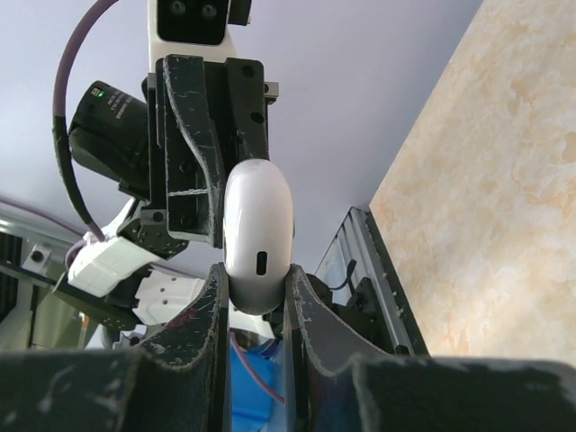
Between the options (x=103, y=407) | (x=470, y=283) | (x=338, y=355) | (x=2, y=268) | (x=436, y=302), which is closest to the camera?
(x=103, y=407)

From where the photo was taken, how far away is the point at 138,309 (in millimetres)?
509

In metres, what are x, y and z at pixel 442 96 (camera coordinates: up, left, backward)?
(0.179, -0.231, -0.589)

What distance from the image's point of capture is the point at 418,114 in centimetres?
70.7

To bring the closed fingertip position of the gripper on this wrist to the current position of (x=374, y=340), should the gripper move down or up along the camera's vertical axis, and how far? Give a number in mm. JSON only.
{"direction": "down", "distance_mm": 143}

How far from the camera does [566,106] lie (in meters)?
0.36

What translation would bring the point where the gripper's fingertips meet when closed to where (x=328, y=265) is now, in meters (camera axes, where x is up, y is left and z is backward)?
(-0.082, -0.092, -0.664)

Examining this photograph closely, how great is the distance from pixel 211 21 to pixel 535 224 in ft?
1.03

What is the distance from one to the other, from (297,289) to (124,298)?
462mm

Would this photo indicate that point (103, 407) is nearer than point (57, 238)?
Yes

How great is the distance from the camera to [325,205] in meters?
0.80

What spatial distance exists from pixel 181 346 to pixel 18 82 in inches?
30.63

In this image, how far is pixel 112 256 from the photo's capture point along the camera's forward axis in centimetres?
42.0

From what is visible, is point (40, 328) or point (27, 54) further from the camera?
point (40, 328)

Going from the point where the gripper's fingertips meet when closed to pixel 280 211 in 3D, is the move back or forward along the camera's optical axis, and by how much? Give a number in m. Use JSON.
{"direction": "back", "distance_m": 0.025}

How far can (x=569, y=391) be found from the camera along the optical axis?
0.03 m

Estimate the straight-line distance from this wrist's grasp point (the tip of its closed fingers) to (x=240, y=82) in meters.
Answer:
0.12

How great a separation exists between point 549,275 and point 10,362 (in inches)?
14.57

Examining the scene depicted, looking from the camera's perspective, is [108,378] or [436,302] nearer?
[108,378]

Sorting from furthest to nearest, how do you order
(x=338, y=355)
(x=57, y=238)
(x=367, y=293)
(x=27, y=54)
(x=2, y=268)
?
1. (x=57, y=238)
2. (x=2, y=268)
3. (x=27, y=54)
4. (x=367, y=293)
5. (x=338, y=355)

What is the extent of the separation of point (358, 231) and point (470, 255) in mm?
312

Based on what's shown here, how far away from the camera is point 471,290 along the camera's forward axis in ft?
1.30

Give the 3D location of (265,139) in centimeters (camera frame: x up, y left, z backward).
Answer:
(4.0, 1.2, -20.3)

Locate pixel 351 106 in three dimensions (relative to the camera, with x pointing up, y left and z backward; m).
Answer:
(0.196, -0.113, -0.701)

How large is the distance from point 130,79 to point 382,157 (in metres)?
0.48

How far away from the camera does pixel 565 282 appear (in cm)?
30.2

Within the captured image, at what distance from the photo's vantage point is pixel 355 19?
2.071 ft
